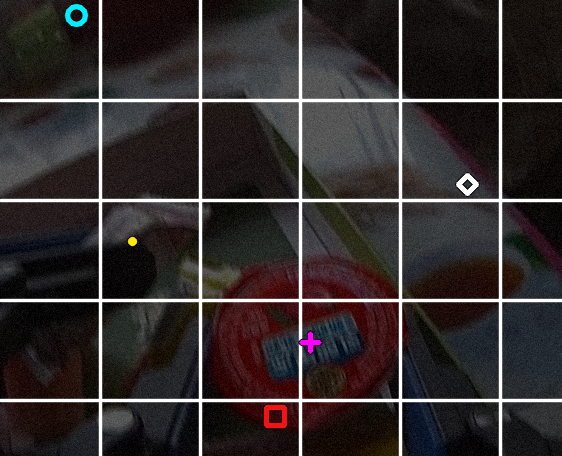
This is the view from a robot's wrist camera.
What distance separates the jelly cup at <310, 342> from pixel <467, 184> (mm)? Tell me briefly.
Around 123 millimeters, point to point.
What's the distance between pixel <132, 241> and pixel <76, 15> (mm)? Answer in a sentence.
It comes to 432 millimeters.
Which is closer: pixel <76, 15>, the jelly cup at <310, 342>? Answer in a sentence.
The jelly cup at <310, 342> is closer.
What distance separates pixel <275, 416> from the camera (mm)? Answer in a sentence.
I'd say 97 millimeters.
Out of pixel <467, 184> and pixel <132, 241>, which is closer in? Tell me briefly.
Pixel <132, 241>.
